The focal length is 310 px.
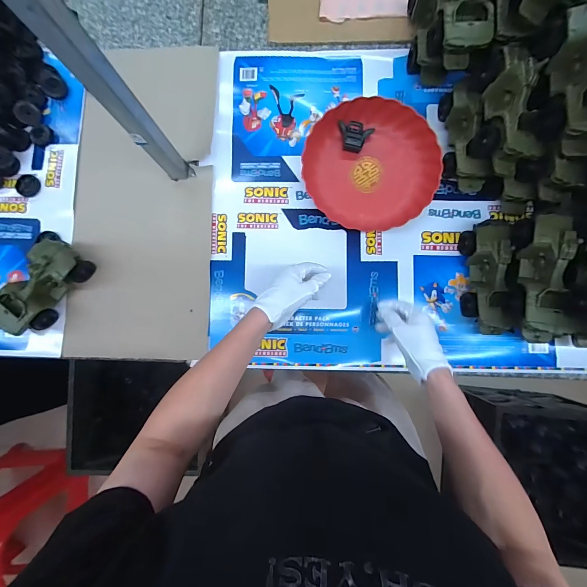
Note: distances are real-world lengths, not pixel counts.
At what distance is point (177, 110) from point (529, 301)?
27.93 inches

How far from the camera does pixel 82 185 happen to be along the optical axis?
62.2 cm

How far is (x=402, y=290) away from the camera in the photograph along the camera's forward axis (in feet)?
1.904

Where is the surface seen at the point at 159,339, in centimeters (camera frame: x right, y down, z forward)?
(-34.1, 11.8, 79.4)

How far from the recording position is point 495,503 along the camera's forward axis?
0.340 meters

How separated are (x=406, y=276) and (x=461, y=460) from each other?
31.2 cm

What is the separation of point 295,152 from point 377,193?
18.0 cm

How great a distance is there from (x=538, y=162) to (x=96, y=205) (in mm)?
808

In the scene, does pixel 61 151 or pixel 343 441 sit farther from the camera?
pixel 61 151

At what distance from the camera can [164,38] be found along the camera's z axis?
638 mm

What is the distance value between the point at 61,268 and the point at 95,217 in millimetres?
158

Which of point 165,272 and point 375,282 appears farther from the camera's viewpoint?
point 165,272

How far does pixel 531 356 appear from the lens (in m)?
0.567

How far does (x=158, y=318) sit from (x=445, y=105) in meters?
0.775

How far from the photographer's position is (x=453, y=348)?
22.39 inches

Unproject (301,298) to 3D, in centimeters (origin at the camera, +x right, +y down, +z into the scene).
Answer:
(1.2, 0.7, 44.8)

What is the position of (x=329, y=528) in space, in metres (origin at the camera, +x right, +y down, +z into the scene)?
(0.041, 0.261, 0.346)

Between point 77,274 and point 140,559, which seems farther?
point 77,274

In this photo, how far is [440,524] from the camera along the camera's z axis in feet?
1.022

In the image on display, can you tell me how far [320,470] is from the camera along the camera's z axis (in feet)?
1.234

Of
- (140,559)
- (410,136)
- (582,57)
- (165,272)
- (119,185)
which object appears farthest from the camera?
(165,272)

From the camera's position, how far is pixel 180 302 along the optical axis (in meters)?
0.811

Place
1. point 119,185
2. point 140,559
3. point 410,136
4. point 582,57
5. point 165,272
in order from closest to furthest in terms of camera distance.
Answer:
point 140,559, point 582,57, point 410,136, point 119,185, point 165,272
